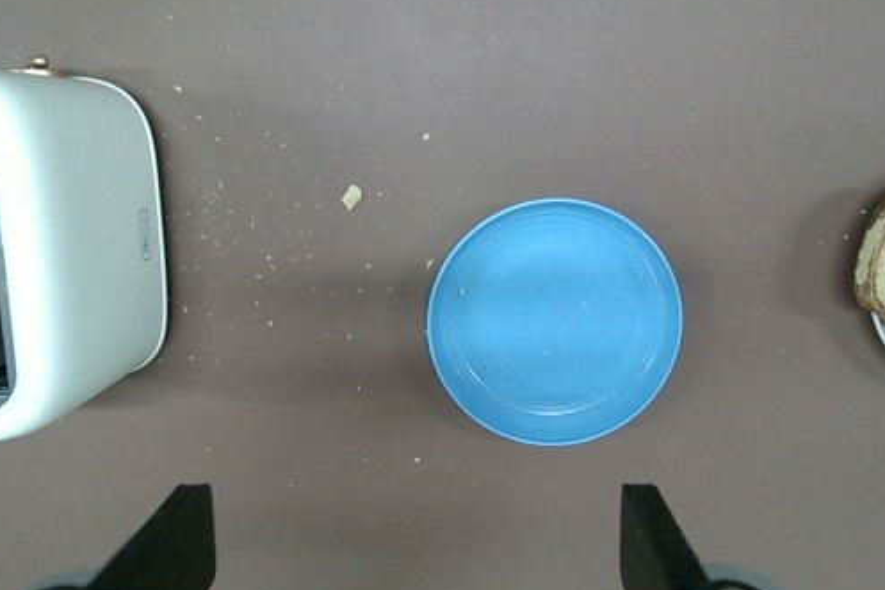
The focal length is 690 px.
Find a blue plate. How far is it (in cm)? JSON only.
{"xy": [554, 318], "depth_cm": 55.5}
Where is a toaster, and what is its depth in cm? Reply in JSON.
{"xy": [24, 168], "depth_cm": 38.5}
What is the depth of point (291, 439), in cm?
57.7
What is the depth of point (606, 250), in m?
0.543
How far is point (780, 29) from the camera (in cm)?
52.4
